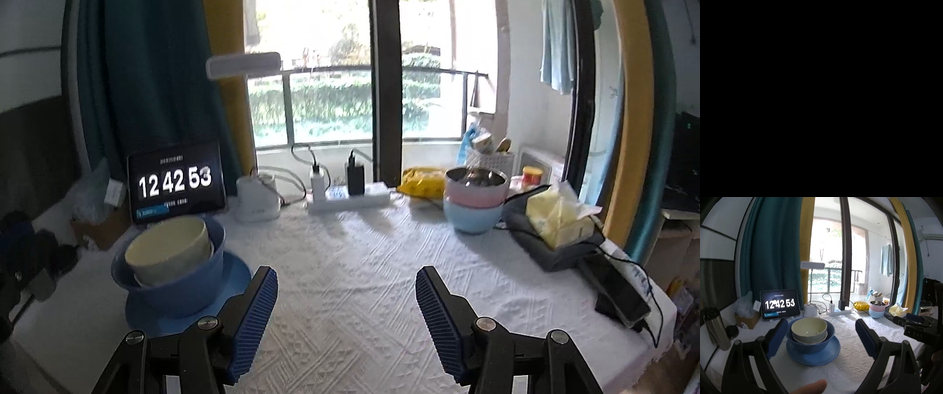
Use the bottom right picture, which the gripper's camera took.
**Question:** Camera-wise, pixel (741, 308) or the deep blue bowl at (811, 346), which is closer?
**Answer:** The deep blue bowl at (811, 346).

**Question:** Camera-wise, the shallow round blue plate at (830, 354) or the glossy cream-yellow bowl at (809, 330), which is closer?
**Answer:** The shallow round blue plate.

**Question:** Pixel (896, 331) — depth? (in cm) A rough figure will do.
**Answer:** Close to 37cm.

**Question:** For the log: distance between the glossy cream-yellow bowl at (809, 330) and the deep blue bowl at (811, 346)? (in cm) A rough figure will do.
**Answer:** It comes to 10cm.

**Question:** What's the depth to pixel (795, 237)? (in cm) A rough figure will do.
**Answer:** Roughly 47cm.

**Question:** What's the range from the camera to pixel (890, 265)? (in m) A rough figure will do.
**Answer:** 1.45m or so.

